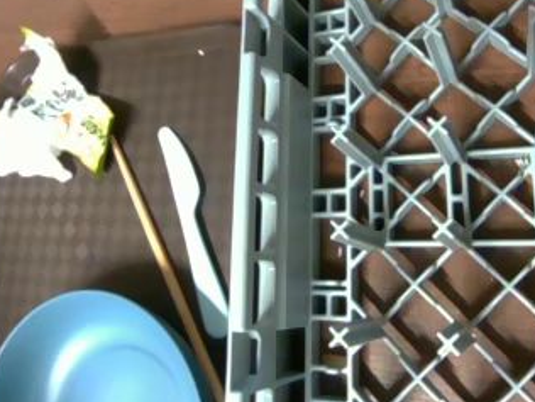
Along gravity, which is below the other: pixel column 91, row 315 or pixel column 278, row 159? pixel column 91, row 315
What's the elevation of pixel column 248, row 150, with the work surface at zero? 9.4 centimeters
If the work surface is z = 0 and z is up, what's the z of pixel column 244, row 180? 9.4 centimeters
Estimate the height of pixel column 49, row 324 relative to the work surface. 3.4 centimeters
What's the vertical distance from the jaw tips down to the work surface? 27.2 centimeters
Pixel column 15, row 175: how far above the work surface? 0.0 centimeters
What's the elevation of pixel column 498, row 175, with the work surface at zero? 0.0 centimeters
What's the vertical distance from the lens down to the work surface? 36.4 centimeters
